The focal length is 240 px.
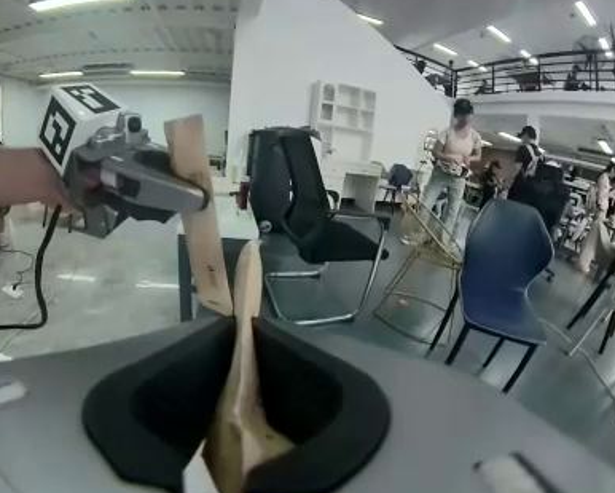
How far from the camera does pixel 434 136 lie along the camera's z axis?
4.083 metres

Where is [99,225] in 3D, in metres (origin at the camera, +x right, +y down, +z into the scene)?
(-0.218, -0.013, 0.194)

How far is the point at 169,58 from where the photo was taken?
2.956 m

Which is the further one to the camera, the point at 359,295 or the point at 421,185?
the point at 421,185

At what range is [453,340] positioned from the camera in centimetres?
139.2

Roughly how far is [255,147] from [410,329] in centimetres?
198.8

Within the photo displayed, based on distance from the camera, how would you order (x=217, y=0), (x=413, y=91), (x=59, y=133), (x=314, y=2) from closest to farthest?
1. (x=59, y=133)
2. (x=217, y=0)
3. (x=314, y=2)
4. (x=413, y=91)

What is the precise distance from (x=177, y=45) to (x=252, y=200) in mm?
3301

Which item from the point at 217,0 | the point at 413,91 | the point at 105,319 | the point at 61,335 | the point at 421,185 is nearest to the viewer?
the point at 61,335

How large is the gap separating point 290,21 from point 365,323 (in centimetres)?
346.9

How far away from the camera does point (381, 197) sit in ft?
13.466

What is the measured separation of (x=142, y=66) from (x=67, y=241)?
345.8 cm

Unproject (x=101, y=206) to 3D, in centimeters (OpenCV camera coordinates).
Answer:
(-20.4, -3.2, 18.0)

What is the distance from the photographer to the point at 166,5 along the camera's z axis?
1638mm

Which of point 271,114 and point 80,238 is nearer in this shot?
point 80,238

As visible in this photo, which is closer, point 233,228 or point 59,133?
point 59,133

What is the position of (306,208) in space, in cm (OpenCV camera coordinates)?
(-0.1, -20.1, 127.3)

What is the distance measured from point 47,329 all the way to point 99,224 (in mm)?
1682

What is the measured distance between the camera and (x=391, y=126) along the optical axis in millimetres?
3635

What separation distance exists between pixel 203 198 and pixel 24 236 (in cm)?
332.2

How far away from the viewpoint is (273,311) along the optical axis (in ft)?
4.463

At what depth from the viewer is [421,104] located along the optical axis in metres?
3.686

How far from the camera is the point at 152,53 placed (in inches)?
109.89
